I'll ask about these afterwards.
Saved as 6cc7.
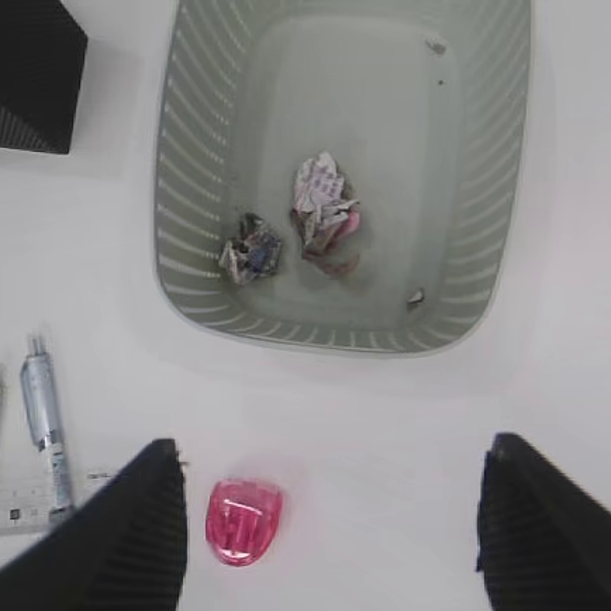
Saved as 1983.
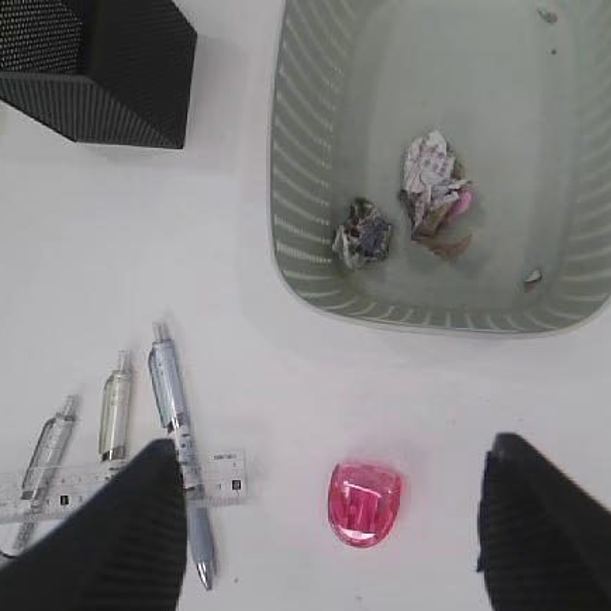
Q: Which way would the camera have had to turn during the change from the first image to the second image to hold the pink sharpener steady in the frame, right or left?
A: Right
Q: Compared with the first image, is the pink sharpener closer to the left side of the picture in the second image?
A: No
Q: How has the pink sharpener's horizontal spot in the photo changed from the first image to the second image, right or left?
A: Right
